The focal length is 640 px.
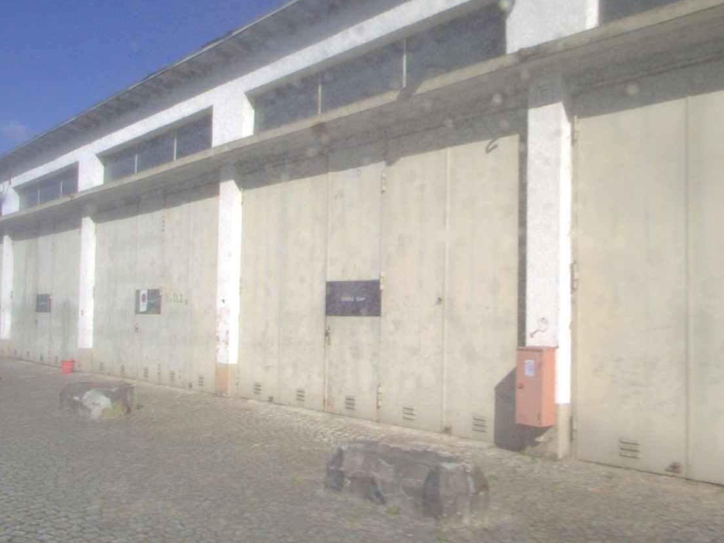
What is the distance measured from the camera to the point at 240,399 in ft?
33.7

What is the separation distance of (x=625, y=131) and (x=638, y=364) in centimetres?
211

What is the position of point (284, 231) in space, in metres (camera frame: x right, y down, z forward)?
(-1.17, -0.59, 9.92)

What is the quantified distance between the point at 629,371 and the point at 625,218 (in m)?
1.38

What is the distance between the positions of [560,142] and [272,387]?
18.6 ft

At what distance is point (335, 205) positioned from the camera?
29.8 feet

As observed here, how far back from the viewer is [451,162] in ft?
24.9

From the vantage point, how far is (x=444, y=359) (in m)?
7.49

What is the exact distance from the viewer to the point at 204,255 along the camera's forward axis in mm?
11592

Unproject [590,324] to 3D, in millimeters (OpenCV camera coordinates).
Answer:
(2241, 495, 6203)

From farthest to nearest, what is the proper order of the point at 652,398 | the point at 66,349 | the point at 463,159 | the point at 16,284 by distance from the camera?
the point at 16,284 > the point at 66,349 > the point at 463,159 > the point at 652,398

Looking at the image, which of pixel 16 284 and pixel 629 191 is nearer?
pixel 629 191

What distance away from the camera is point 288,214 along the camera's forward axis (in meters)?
9.85

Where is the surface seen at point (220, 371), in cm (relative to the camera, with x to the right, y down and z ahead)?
(-232, 159, 1070)

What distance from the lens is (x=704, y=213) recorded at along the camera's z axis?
216 inches

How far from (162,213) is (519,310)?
330 inches

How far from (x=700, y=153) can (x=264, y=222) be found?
21.5 feet

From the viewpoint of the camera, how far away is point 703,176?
548 cm

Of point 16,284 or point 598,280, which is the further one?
point 16,284

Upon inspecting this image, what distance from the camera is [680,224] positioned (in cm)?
562

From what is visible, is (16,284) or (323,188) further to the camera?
(16,284)

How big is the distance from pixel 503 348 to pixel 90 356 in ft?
36.8

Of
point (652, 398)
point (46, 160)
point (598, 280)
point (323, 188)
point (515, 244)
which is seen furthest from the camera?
point (46, 160)
